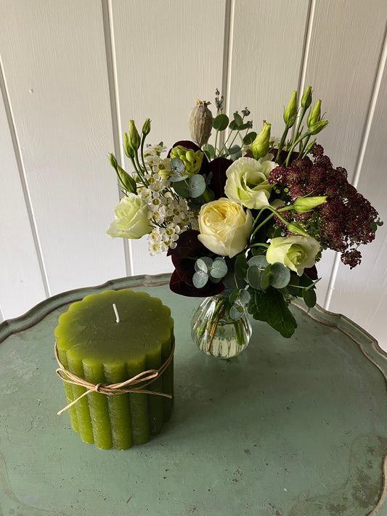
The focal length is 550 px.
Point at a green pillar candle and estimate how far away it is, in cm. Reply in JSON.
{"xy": [117, 359], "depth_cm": 49.7}
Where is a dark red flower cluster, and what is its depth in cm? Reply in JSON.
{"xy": [337, 209], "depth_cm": 46.3}
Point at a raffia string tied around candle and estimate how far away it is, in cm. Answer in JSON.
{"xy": [114, 387], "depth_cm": 50.0}
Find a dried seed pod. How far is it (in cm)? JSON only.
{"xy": [200, 123], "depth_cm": 54.9}
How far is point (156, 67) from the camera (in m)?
0.726
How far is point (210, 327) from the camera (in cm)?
62.7
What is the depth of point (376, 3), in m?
0.676
